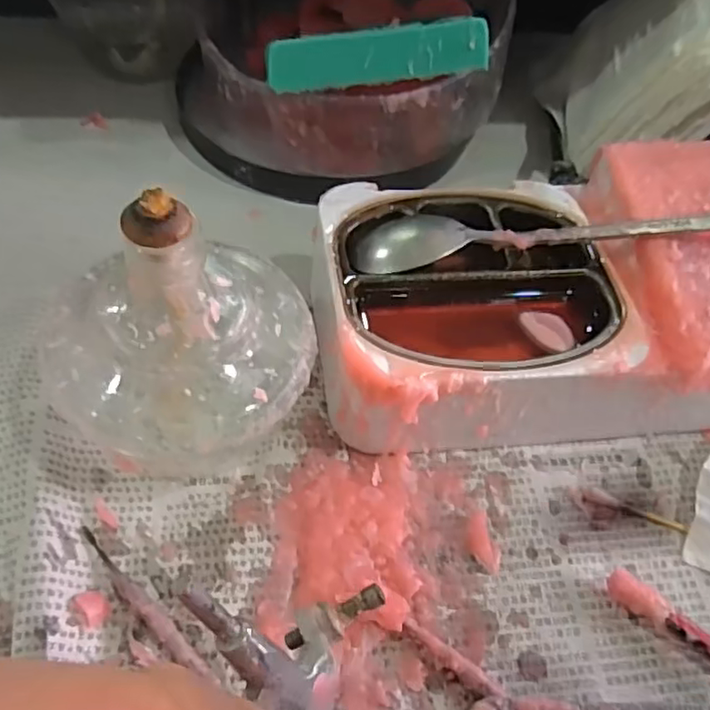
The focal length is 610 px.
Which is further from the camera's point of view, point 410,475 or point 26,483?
point 410,475

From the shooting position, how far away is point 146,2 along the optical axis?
1.244ft

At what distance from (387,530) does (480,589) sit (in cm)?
4.0

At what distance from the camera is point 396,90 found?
0.315m

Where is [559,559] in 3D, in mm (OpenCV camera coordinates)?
(78, 79, 233)

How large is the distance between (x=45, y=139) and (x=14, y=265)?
0.336 ft

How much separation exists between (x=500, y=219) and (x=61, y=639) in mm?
235

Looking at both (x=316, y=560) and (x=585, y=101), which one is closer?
(x=316, y=560)

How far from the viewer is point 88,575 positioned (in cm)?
20.6

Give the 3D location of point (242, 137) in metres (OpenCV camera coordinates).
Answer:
(-0.068, -0.128, 0.367)

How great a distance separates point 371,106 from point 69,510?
0.782 ft

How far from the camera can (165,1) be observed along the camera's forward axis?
1.261 feet

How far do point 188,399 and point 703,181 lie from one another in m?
0.238

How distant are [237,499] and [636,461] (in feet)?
0.559

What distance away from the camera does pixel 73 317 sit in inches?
7.96

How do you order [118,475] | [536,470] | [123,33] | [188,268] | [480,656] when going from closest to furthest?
[188,268] < [480,656] < [118,475] < [536,470] < [123,33]

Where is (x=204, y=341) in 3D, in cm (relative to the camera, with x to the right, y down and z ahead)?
(-4.8, -0.4, 19.1)

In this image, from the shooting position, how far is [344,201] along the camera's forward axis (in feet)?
0.868

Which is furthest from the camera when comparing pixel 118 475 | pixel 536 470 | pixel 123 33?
pixel 123 33

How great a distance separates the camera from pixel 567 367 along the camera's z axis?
22.4 centimetres

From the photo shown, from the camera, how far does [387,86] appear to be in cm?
31.3

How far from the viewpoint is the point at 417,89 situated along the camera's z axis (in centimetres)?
31.7
